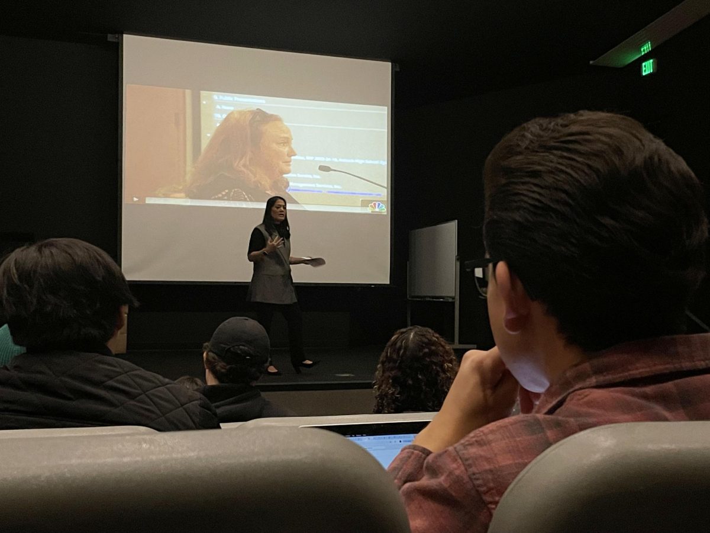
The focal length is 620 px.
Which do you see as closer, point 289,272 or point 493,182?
point 493,182

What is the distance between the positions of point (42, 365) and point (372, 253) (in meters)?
4.96

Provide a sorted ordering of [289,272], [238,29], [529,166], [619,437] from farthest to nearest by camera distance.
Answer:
[238,29], [289,272], [529,166], [619,437]

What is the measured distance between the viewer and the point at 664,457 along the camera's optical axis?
38 centimetres

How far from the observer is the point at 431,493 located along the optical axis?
1.65 ft

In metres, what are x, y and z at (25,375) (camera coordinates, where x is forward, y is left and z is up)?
(1.11, 0.59, -0.19)

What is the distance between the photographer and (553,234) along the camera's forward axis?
0.55 metres

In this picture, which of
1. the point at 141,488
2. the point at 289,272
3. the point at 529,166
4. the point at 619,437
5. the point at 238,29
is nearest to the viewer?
the point at 141,488

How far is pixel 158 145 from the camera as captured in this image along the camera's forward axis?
5.48 metres

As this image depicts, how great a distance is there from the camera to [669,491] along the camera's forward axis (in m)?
0.38

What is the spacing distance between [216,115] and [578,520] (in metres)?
5.64

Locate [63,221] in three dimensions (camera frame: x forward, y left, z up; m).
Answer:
(5.67, 2.65, 0.41)

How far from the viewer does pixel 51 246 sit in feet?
4.43

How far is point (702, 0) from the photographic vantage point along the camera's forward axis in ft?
17.0

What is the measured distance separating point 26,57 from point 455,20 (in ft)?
12.6

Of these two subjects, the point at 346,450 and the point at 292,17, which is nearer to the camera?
the point at 346,450

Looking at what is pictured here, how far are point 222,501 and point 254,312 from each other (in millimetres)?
5975

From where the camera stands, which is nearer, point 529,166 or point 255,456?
point 255,456

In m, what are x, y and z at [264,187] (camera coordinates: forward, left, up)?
(5.72, 0.83, 0.73)

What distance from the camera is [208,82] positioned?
562cm

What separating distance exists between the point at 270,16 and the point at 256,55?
515 millimetres

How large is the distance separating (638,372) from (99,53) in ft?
20.2

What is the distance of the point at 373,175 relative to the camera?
599 centimetres
